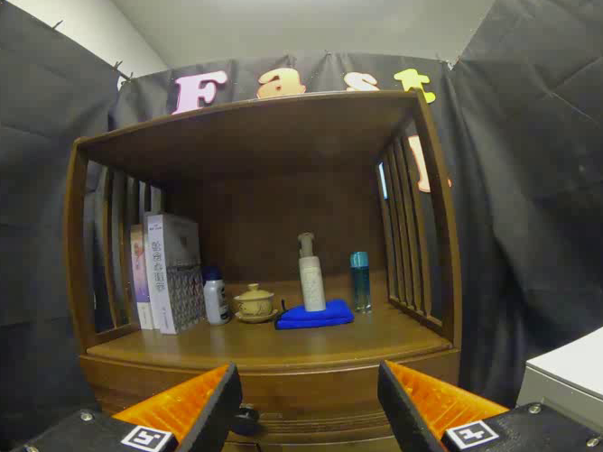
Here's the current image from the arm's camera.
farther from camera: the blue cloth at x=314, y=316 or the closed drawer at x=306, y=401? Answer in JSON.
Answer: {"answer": "blue cloth"}
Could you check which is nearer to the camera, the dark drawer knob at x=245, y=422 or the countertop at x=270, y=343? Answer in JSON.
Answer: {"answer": "dark drawer knob"}
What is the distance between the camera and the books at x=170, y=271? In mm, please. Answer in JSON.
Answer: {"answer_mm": 497}
